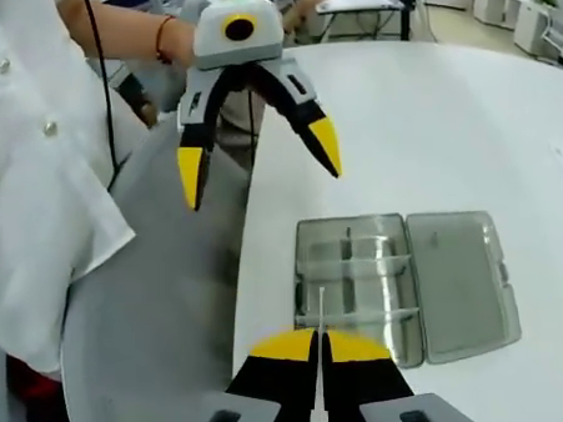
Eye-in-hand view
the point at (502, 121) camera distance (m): 0.357
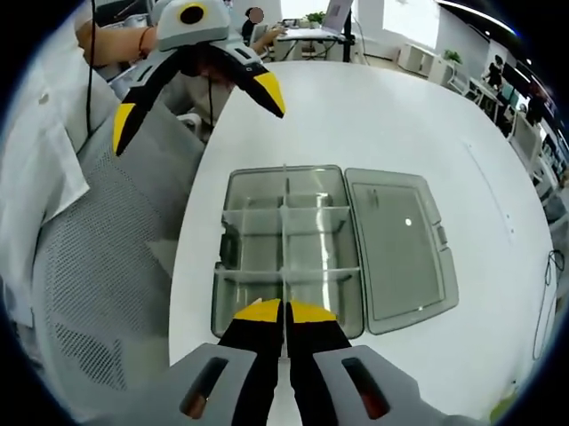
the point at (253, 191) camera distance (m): 0.210
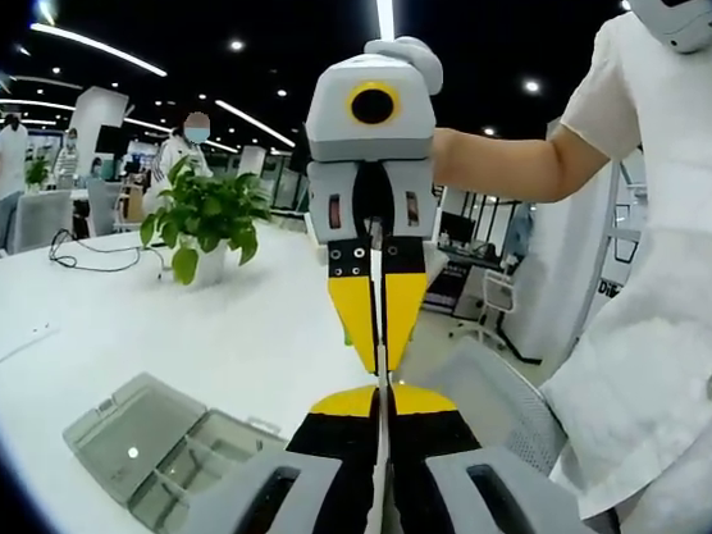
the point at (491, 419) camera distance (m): 0.207
